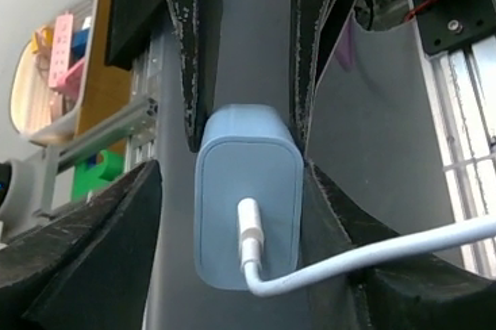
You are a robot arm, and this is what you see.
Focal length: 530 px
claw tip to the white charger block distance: 0.017 metres
